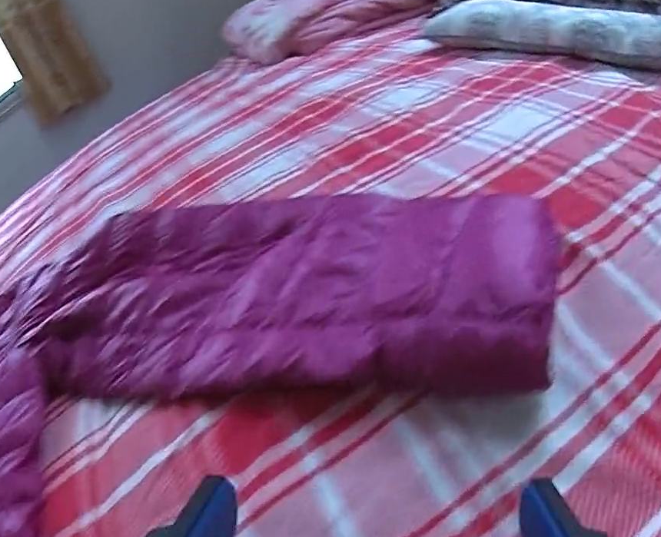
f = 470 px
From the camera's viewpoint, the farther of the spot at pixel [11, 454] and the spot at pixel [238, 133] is the spot at pixel [238, 133].
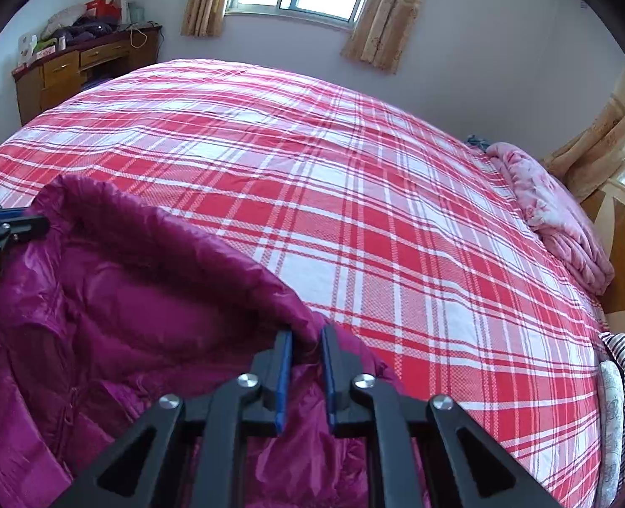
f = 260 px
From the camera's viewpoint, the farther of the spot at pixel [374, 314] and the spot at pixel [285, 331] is the spot at pixel [374, 314].
